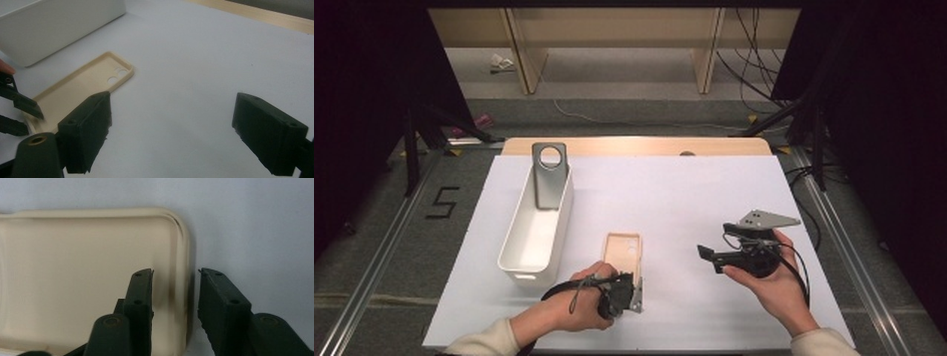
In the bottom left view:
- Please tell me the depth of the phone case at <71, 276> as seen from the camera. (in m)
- 0.127 m.
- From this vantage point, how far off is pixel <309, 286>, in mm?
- 99 mm.
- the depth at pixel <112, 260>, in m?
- 0.120 m.
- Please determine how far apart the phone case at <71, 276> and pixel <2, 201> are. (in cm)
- 6.3 cm.
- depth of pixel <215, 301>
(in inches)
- 3.0 in.
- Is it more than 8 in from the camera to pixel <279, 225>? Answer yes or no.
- No.
